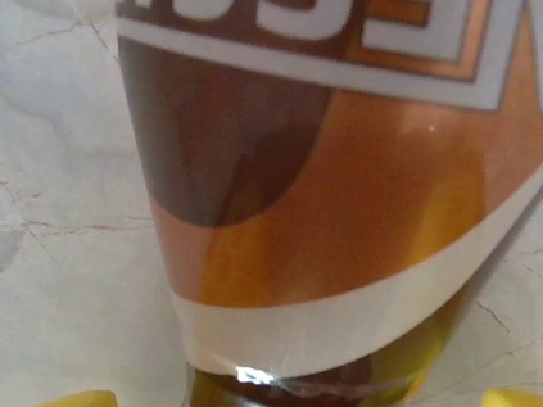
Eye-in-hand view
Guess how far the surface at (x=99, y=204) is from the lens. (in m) about 0.098 m
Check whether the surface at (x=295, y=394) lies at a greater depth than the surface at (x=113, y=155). no
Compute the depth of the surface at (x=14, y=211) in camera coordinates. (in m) about 0.100 m
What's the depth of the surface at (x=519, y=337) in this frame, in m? about 0.094 m
